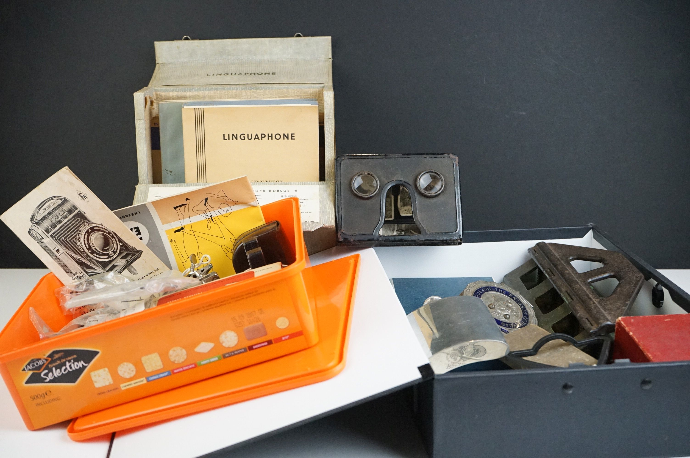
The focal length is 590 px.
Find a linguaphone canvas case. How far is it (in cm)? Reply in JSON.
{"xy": [241, 84], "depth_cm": 68.3}
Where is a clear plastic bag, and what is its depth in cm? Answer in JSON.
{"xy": [113, 301], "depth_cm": 46.3}
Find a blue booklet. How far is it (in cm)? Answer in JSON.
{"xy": [429, 288], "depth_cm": 64.8}
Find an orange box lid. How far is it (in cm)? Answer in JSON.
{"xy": [255, 376], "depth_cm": 44.0}
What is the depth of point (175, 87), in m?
0.671
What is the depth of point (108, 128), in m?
0.833
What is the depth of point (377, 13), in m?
0.778
